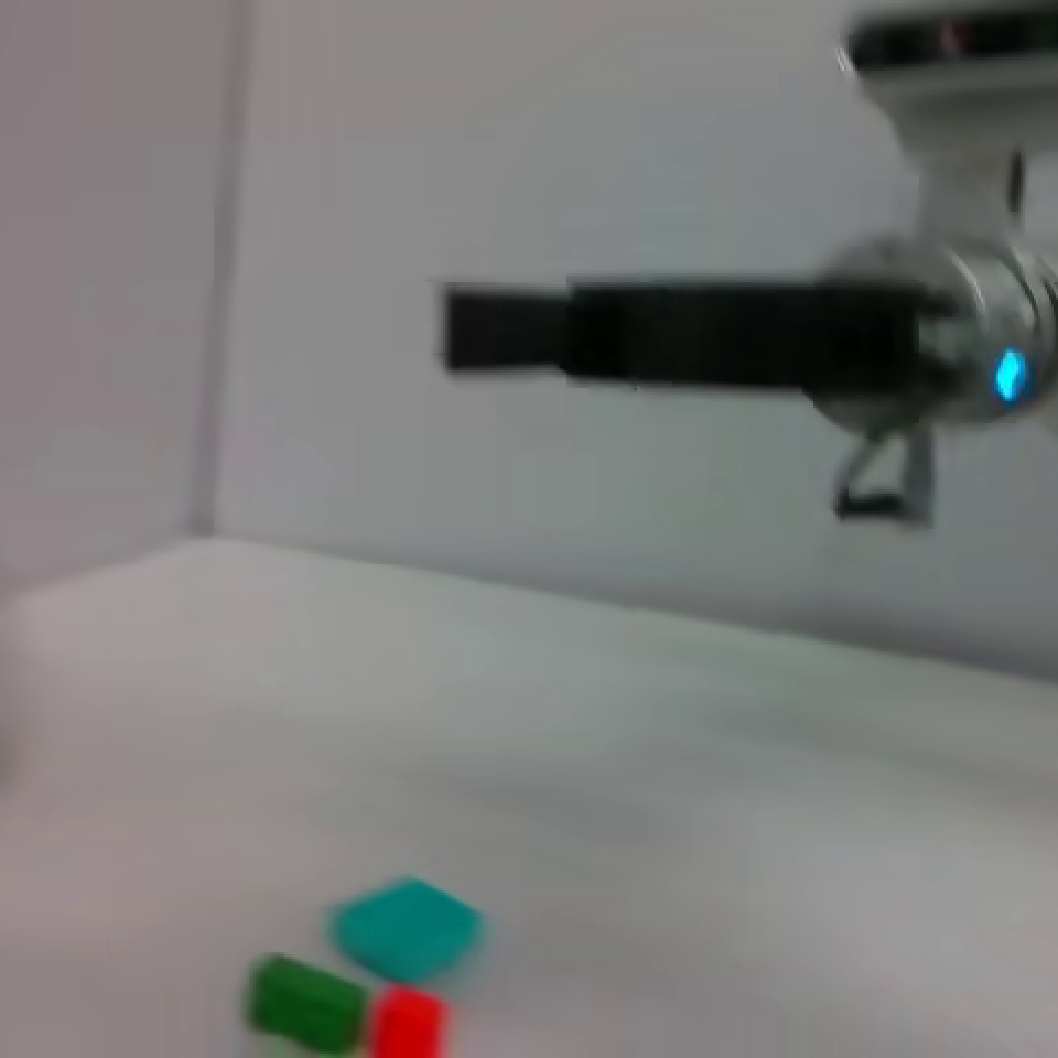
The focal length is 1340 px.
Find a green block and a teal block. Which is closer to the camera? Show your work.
Green block: at (300, 1003), depth ≈ 34.8 cm
Teal block: at (408, 931), depth ≈ 38.9 cm
Comparison: 34.8 < 38.9
Closer: green block
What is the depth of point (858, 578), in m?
0.800
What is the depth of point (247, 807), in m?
0.485
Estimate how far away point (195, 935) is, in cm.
39.6
